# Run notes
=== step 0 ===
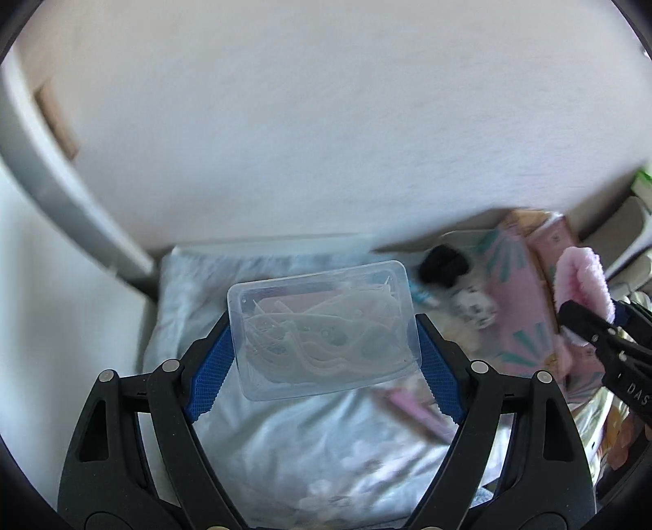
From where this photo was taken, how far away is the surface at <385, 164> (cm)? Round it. 24 cm
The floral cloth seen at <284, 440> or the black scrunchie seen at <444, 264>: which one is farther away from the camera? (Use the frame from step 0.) The black scrunchie
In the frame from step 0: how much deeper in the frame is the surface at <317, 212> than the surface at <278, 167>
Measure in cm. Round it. 6 cm
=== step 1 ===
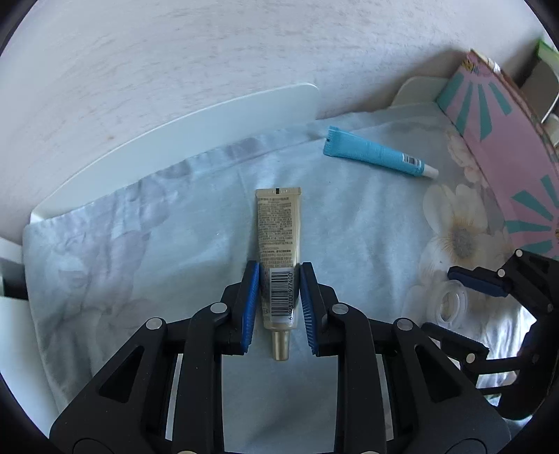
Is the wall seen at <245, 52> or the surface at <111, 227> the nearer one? The wall seen at <245, 52>
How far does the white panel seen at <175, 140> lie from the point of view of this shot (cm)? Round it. 15 cm
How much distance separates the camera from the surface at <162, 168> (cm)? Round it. 17 cm
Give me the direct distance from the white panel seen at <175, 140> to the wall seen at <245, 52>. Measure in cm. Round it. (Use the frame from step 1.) 9 cm
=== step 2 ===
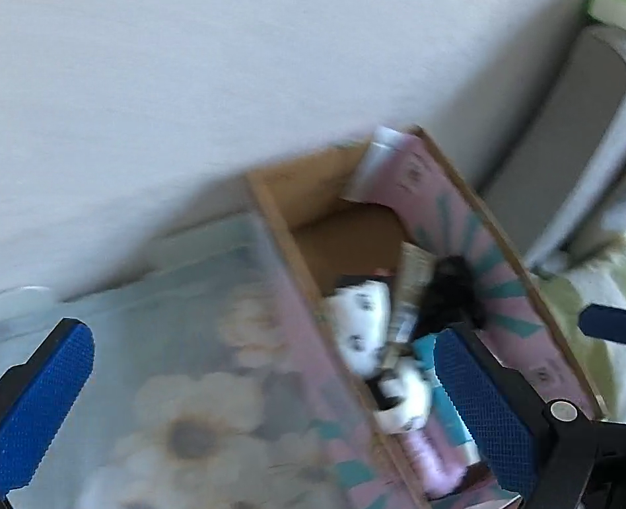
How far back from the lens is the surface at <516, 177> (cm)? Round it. 51 cm
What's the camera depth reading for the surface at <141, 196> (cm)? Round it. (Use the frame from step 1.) 15 cm
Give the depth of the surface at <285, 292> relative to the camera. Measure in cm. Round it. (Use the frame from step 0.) 12 cm
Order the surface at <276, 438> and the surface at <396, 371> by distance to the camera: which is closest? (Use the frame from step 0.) The surface at <396, 371>
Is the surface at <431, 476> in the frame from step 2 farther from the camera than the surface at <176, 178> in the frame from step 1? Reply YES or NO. YES
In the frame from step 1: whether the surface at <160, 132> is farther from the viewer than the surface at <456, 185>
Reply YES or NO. NO
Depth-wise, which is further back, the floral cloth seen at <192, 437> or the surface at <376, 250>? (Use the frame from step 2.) The surface at <376, 250>
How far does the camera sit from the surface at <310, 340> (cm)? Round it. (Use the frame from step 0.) 11 cm
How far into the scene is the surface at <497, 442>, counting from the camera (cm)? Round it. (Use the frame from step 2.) 8 cm
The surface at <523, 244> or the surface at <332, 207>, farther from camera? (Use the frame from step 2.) The surface at <523, 244>
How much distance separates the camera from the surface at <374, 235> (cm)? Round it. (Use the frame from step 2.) 40 cm
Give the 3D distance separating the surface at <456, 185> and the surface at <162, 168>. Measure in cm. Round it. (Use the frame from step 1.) 29 cm
